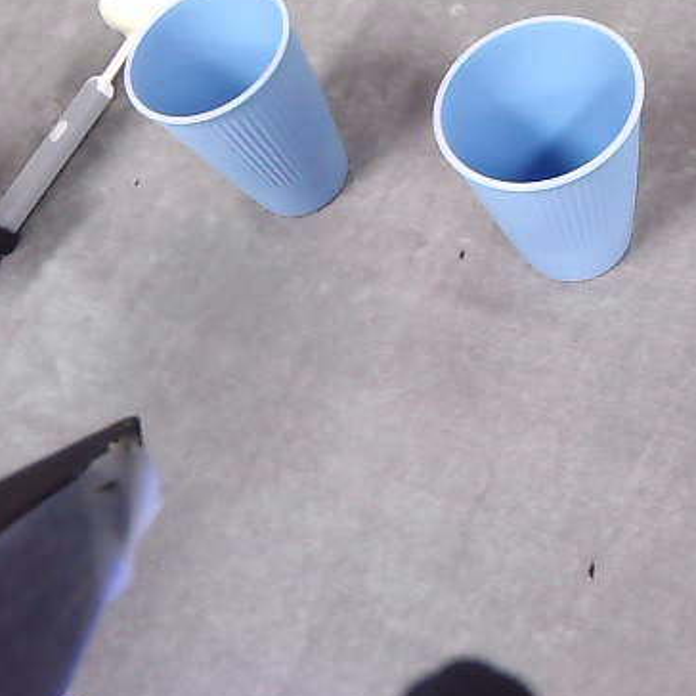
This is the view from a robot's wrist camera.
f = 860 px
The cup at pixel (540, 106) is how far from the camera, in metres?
Approximately 0.389 metres

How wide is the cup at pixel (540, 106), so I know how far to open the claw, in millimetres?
Approximately 79 millimetres

